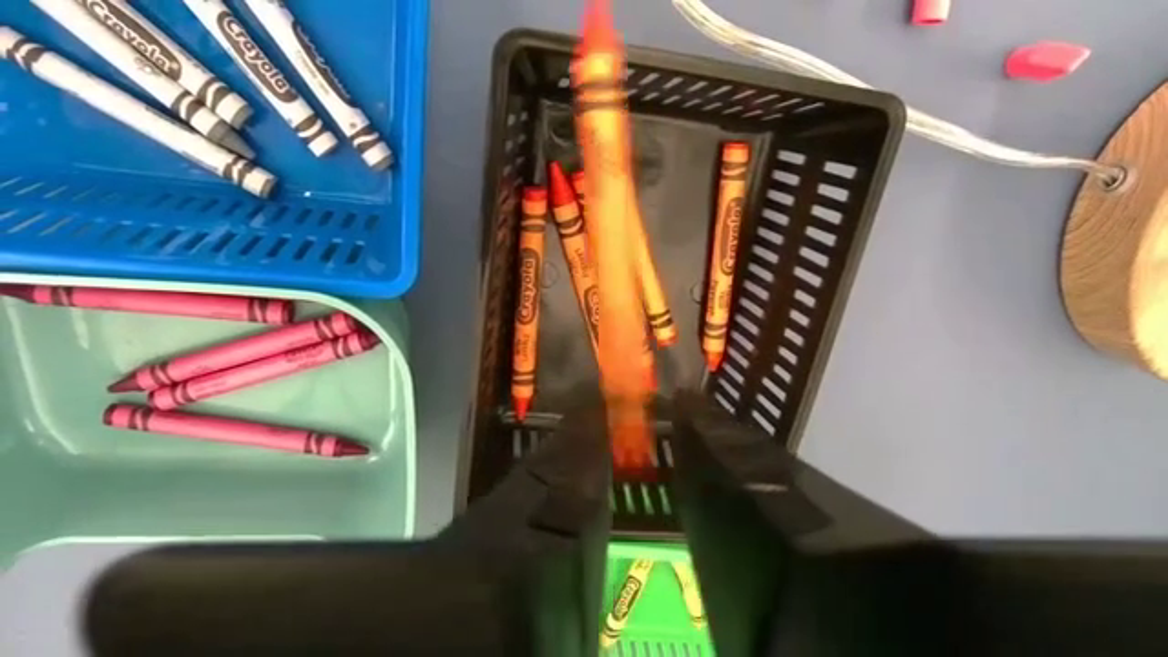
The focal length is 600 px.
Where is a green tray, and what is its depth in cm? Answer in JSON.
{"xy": [99, 482], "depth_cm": 21.5}
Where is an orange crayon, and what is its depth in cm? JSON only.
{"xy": [736, 152], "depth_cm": 20.3}
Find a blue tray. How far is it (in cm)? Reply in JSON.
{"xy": [115, 210], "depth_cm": 17.2}
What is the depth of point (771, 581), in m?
0.065
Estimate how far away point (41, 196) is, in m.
0.174
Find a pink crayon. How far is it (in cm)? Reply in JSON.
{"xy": [128, 417], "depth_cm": 21.3}
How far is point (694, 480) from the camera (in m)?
0.091
